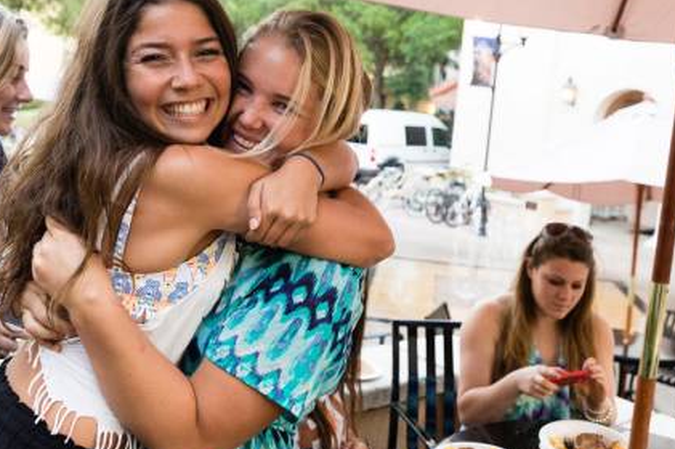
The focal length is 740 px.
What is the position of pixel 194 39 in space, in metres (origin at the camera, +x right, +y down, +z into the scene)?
(-0.30, -0.39, 1.54)

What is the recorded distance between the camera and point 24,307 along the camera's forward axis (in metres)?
1.44

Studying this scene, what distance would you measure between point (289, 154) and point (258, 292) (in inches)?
13.8

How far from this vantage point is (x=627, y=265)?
16877 mm

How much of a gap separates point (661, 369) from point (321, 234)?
642cm

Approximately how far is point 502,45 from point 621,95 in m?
3.73

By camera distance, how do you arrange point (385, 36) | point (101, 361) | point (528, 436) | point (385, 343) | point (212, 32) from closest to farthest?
point (101, 361)
point (212, 32)
point (528, 436)
point (385, 343)
point (385, 36)

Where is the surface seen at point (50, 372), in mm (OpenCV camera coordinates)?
(-543, 281, 1362)

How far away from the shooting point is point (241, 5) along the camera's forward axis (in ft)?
95.7

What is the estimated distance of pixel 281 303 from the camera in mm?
1403

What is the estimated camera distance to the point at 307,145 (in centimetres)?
161

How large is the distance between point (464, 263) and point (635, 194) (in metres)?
8.19

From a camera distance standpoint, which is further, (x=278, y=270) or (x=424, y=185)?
(x=424, y=185)

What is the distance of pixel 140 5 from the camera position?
1507 mm

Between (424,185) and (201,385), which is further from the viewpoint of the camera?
(424,185)

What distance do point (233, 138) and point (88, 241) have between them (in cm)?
47

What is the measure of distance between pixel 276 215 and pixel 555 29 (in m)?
2.11

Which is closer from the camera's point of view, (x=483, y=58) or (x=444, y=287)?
(x=444, y=287)

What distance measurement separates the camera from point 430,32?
31203mm

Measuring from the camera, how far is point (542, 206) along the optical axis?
15059 mm

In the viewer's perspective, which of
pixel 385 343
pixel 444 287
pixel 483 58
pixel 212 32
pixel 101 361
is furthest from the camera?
pixel 483 58

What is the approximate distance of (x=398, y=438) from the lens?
413 centimetres

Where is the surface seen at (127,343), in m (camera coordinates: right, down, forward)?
(-0.36, 0.21, 1.25)
